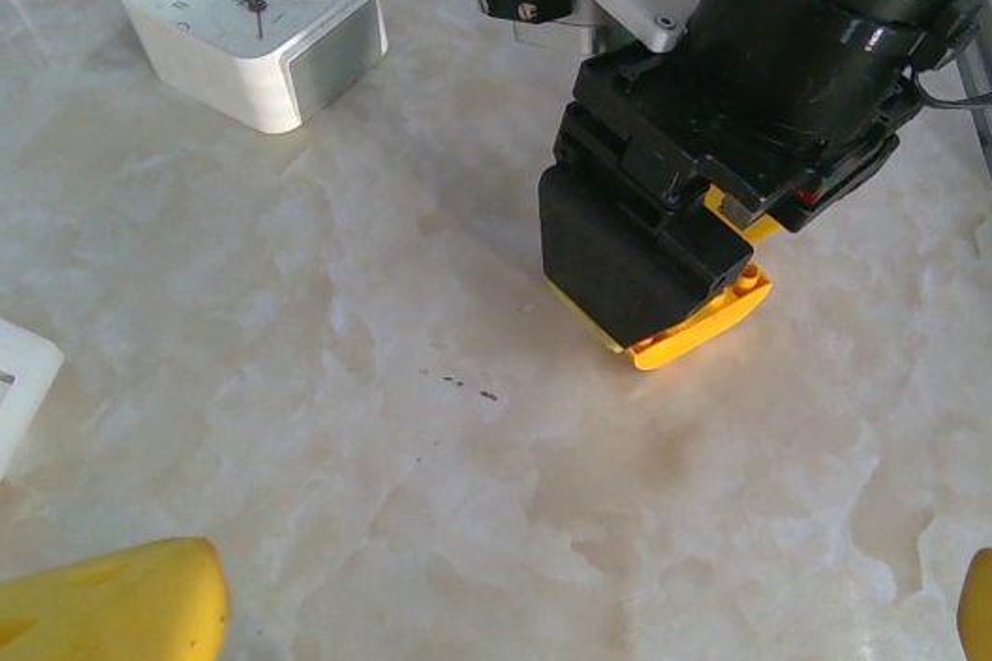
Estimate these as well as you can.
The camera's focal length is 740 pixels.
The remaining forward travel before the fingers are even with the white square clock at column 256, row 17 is 27.7 cm.
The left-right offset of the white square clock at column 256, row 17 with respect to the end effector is 14.8 cm left.
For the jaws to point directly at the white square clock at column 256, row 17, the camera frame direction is up.
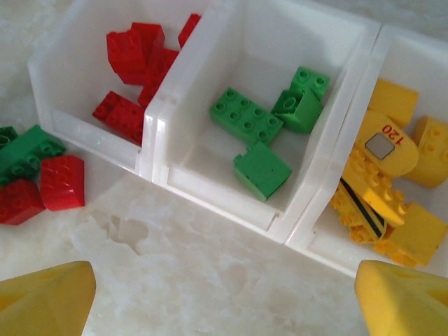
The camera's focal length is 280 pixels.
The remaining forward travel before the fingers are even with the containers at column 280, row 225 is 9.9 cm.
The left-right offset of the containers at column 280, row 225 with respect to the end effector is 4.2 cm right.
